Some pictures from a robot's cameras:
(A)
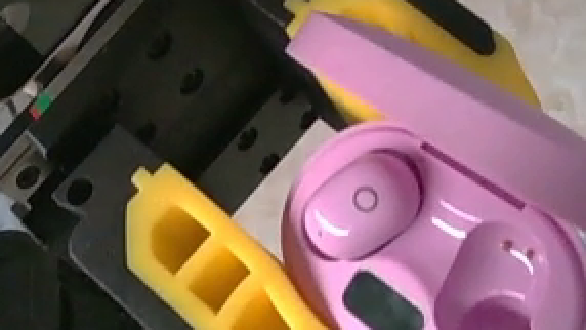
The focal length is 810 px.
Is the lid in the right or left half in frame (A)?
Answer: right
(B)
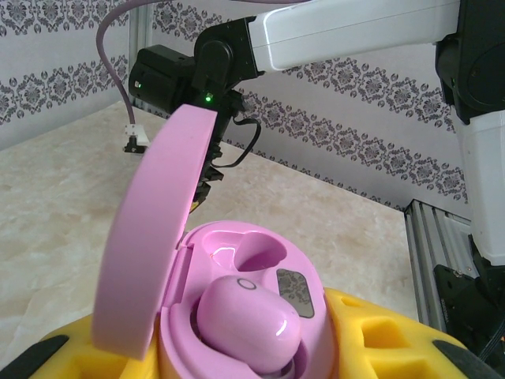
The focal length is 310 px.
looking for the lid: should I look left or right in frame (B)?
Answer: left
